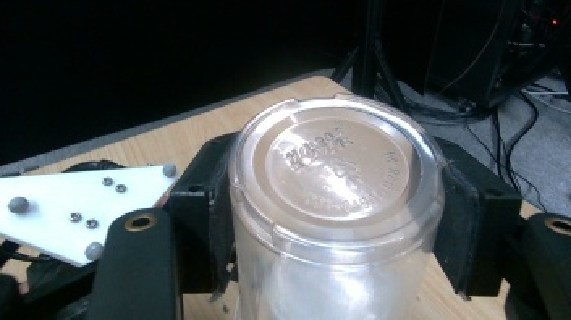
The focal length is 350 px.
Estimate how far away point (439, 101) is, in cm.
163.0
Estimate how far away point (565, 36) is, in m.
1.615
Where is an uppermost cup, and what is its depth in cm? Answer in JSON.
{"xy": [337, 173], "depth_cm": 8.6}
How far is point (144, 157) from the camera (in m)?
0.481
